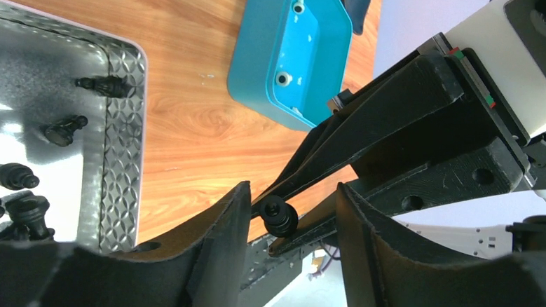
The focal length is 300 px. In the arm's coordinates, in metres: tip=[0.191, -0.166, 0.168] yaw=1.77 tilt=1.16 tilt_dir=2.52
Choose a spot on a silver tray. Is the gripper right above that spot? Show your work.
Silver tray: pixel (123, 146)
Spot straight below the gripper: (286, 183)
Offset right in the picture ≈ -0.003 m
Offset up in the picture ≈ 0.003 m
Picture right, in the arm's axes = (cos(yaw), sin(yaw)) = (cos(1.77), sin(1.77)) = (-0.198, 0.980)
Picture up, in the arm's axes = (-sin(yaw), cos(yaw)) = (-0.980, -0.198)
Move = offset right × picture right + offset up × picture up = -0.003 × (-0.198, 0.980) + 0.003 × (-0.980, -0.198) = (-0.002, -0.004) m
Target = tip + move = (0.191, -0.166) + (-0.002, -0.004) = (0.189, -0.170) m
Length of the move = √((-0.002)² + (-0.004)²) = 0.004 m
Lined up (within 0.02 m)? 0.004 < 0.02, so yes
